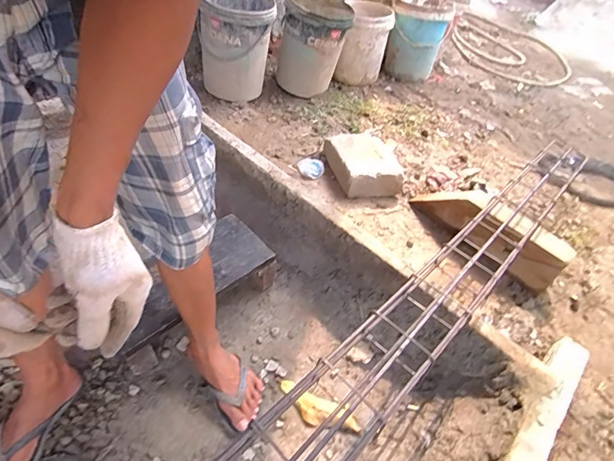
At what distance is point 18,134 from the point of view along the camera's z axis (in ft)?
1.752

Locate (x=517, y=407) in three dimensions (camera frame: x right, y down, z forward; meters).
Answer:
(0.433, 0.363, 0.774)

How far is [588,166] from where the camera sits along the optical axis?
163.9cm

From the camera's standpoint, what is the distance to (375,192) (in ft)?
4.166

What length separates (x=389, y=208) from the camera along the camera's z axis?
1.278 meters

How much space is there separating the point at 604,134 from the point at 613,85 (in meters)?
0.625

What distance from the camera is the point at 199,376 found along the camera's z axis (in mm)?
920

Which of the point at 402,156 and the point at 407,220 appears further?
the point at 402,156

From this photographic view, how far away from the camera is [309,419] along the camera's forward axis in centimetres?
87.4

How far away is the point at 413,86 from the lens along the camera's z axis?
1.924 metres

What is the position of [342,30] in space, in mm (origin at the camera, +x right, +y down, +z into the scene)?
(147, -819, 1542)

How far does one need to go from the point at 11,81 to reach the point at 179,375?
0.709 m

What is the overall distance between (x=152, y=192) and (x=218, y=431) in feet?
1.898

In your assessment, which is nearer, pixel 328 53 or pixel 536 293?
pixel 536 293

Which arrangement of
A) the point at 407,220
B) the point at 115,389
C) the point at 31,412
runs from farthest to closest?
the point at 407,220 → the point at 115,389 → the point at 31,412

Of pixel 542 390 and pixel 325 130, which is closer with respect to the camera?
pixel 542 390

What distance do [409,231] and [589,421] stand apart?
0.641 meters

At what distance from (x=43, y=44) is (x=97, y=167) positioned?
229mm

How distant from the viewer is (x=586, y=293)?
1111mm

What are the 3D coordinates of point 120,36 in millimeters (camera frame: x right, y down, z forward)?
(-158, -164, 319)

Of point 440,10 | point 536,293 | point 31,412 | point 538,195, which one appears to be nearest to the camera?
point 31,412

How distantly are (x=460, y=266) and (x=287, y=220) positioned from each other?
1.749 ft

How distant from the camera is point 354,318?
103.7 centimetres
